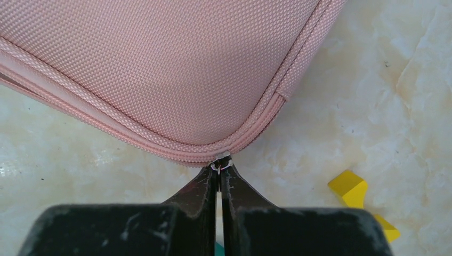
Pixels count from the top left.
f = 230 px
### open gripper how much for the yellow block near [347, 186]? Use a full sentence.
A grasp on the yellow block near [347, 186] requires a jaw opening of about 2.7 cm.

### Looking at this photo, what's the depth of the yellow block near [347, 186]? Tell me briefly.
The depth of the yellow block near [347, 186] is 20.6 cm.

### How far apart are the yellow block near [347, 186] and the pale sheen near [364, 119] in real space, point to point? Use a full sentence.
As the crow flies, the yellow block near [347, 186] to the pale sheen near [364, 119] is 6.4 cm.

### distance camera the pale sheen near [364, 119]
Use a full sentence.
From where the picture was taken, the pale sheen near [364, 119] is about 21.3 cm away.

